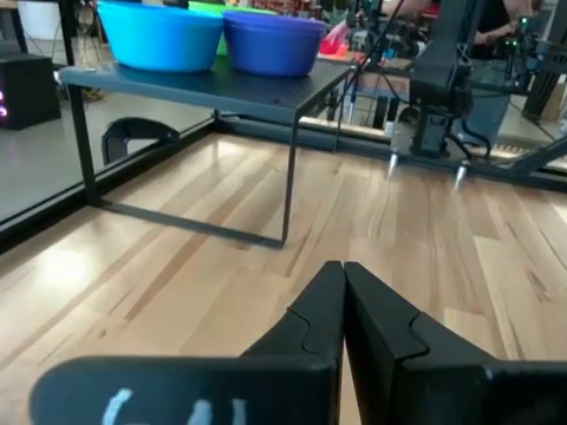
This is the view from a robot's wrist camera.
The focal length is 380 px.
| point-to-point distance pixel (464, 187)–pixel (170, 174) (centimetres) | 41.9 |
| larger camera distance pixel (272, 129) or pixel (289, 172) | pixel (272, 129) |
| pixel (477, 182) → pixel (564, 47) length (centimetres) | 116.3 |
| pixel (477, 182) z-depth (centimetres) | 57.3 |
